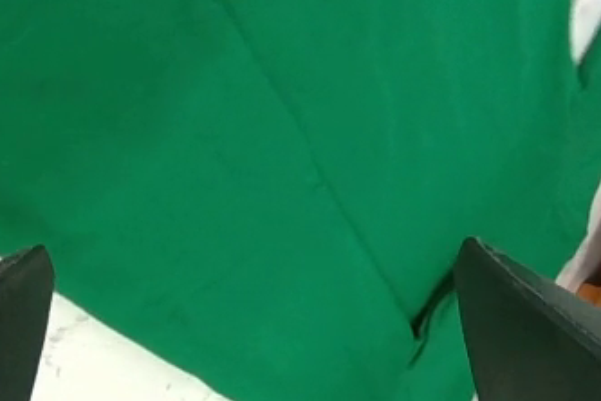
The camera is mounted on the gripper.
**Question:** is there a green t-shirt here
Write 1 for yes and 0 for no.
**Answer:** 1

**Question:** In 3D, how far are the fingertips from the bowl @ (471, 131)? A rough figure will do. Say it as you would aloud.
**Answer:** no bowl in this image

